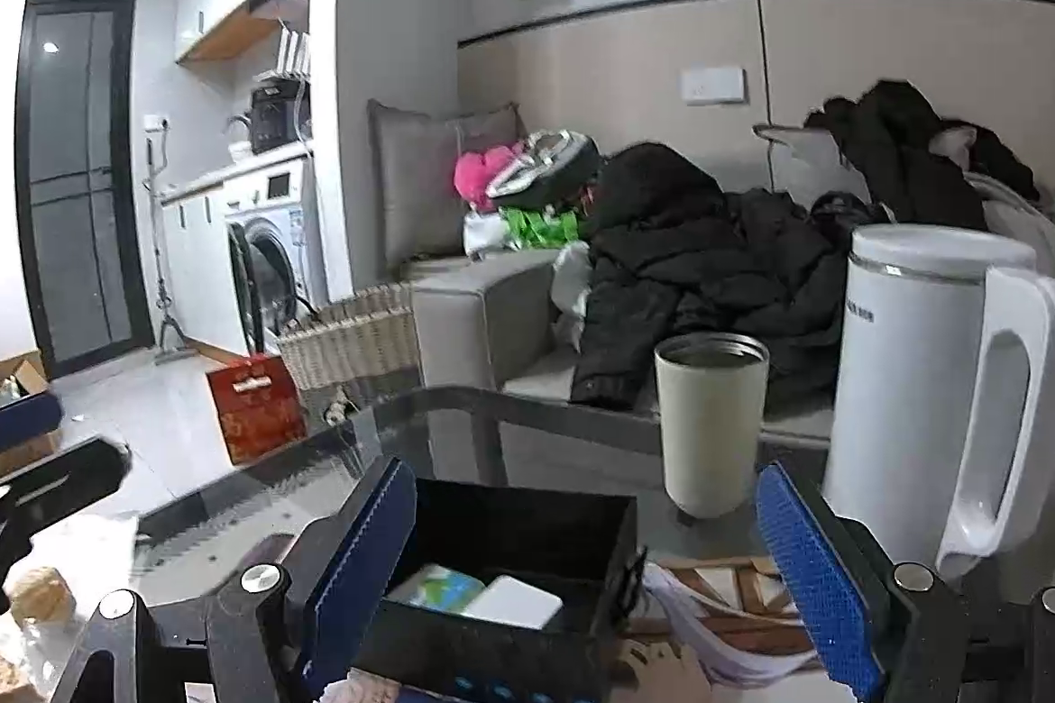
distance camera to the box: 22.8 cm
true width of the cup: 7.6 cm
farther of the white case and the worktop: The worktop
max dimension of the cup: 14.5 cm
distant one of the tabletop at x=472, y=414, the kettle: The tabletop
